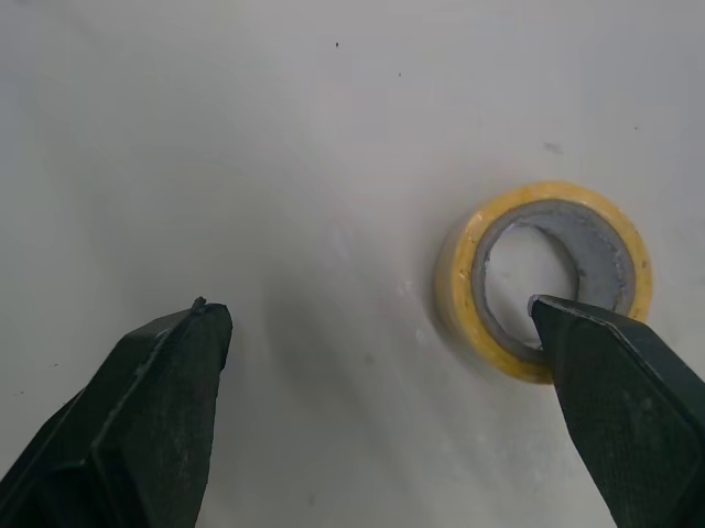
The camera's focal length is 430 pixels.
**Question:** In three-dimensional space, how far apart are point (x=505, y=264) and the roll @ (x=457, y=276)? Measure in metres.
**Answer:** around 0.023 metres

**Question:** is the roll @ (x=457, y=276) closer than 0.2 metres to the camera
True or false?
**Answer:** true

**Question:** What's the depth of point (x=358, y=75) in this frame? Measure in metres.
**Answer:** around 0.110 metres

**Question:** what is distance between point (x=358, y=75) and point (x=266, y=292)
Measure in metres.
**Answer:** around 0.060 metres

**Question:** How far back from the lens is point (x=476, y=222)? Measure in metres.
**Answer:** around 0.095 metres

